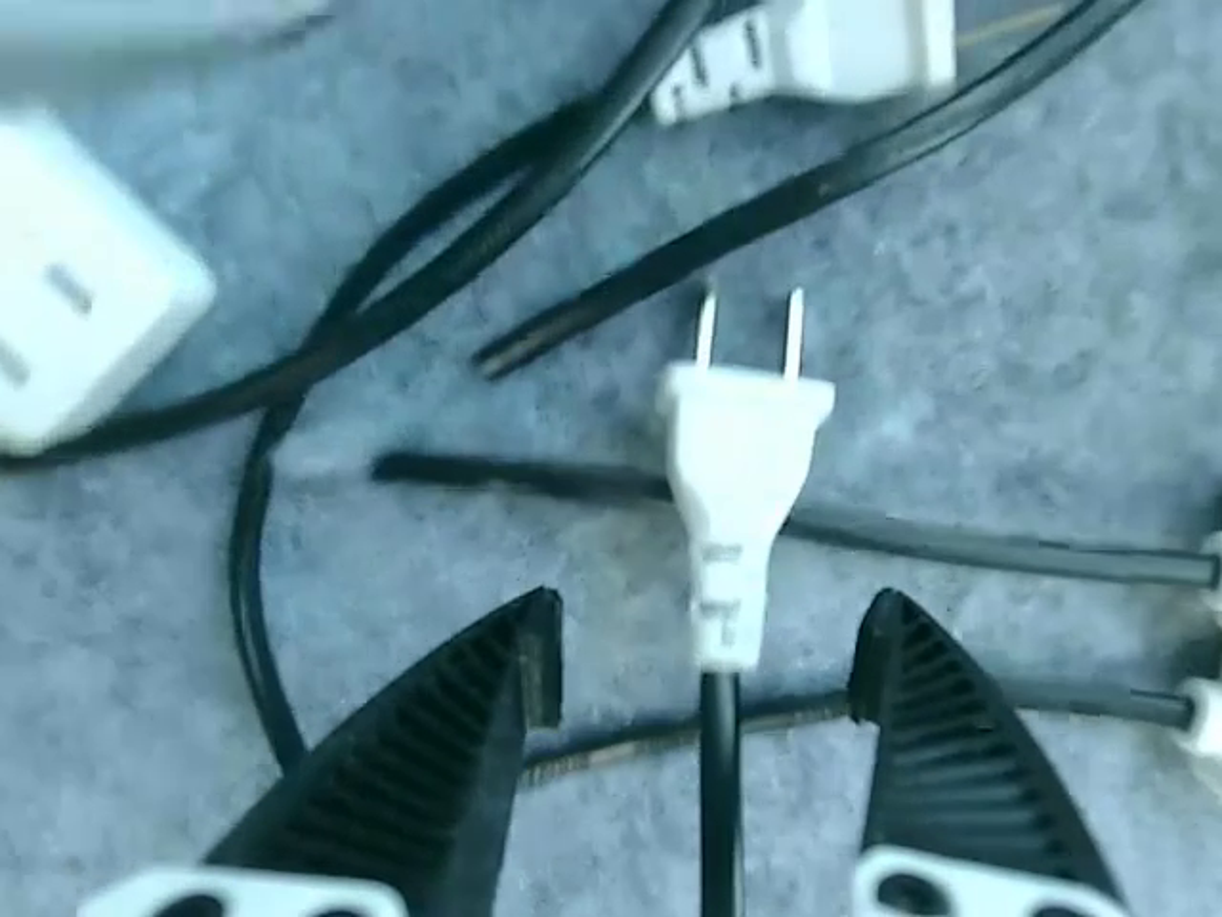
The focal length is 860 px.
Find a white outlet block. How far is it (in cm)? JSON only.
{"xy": [104, 291], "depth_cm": 10.8}
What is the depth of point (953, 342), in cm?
13.7
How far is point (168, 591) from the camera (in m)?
0.132
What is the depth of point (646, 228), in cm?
12.8
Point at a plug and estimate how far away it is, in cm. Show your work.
Pixel: (854, 52)
Opposite edges: (672, 67), (953, 36)
Apparent size = sqrt((953 - 672)^2 + (67 - 36)^2) = 283 px
Physical size: about 3.8 cm
Depth = focal length * physical size / apparent size = 860 * 3.8 / 283 = 11.5 cm
